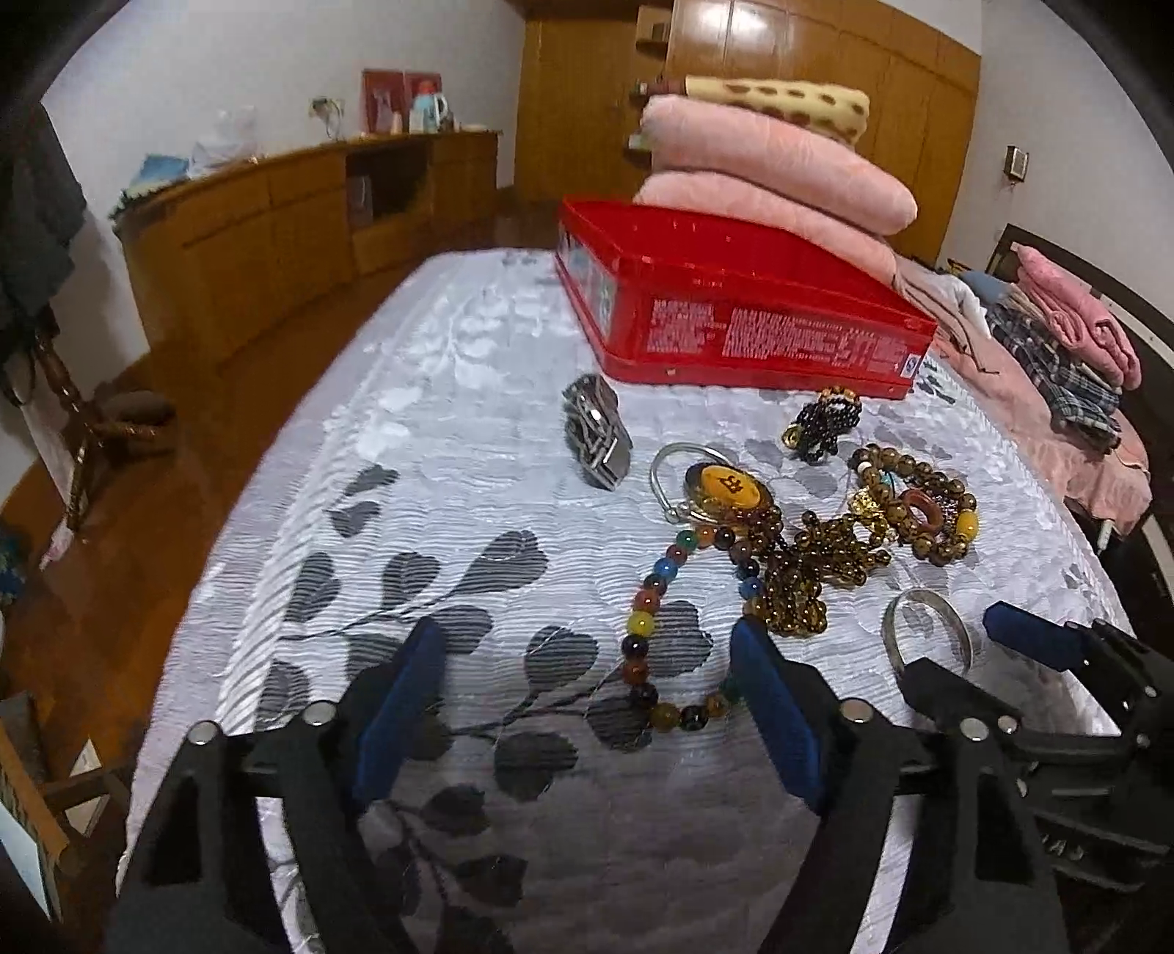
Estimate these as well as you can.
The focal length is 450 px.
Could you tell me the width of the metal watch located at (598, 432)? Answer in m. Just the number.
0.022
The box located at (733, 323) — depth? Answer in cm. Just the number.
21.4
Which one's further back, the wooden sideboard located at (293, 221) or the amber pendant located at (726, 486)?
wooden sideboard
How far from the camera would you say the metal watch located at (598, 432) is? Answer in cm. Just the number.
17.6
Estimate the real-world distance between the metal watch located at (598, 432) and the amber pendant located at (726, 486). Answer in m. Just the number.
0.054
